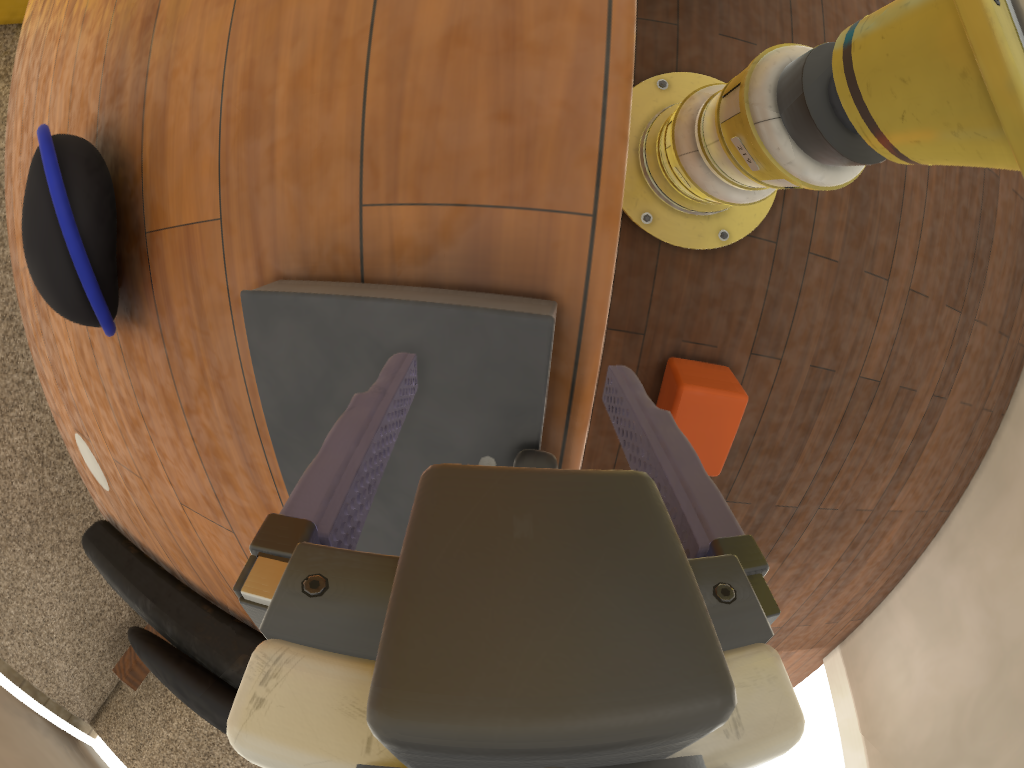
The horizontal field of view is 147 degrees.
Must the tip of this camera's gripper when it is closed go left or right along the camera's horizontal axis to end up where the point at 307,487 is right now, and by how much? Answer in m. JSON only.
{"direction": "left", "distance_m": 0.049}

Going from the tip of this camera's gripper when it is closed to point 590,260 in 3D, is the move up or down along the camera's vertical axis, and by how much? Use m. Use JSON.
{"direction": "up", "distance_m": 0.064}

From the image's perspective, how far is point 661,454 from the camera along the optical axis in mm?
110

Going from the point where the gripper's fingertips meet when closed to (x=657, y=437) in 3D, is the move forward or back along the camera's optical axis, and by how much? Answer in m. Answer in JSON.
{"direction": "back", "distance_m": 0.052}

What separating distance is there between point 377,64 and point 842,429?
4.551 ft

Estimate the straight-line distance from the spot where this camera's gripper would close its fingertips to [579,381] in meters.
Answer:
0.082

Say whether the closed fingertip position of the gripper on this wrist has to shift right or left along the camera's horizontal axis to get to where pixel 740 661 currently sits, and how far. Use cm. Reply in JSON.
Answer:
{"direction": "right", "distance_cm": 3.4}

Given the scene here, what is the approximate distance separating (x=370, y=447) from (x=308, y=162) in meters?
0.214

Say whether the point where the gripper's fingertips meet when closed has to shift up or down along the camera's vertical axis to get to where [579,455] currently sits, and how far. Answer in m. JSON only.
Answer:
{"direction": "down", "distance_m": 0.052}

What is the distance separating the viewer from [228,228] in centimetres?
24.0

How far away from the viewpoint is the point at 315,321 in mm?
212

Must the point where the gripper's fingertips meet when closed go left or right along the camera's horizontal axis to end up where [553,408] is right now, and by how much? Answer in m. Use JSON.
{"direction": "right", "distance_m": 0.026}

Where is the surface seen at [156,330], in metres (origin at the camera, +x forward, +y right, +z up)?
(0.309, -0.385, 0.058)

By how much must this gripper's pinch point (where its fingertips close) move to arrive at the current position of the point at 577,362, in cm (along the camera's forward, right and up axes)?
(6.6, 3.9, 1.0)

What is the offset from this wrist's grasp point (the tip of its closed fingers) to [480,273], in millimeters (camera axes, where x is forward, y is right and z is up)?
(54, -18, 60)

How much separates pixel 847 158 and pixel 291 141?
1.383 feet

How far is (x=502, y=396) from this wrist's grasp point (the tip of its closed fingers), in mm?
41

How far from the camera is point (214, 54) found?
175 mm

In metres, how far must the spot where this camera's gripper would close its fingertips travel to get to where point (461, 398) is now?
0.054

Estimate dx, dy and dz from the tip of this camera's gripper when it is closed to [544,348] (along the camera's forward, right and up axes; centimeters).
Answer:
(2.3, 1.6, 1.4)
